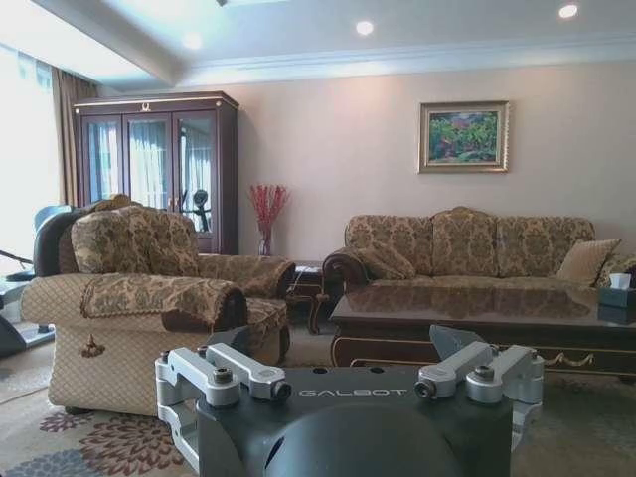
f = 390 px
Determine whether the surface at <27, 179> is positioned at a distance of less than 7 ft from the camera. Reply YES or NO. -> NO.
How far is the surface at <27, 179> to the surface at <145, 149>? -> About 3.3 ft.
Tell me: the surface at <455, 90> or the surface at <35, 225>, which is nearer the camera? -> The surface at <35, 225>.
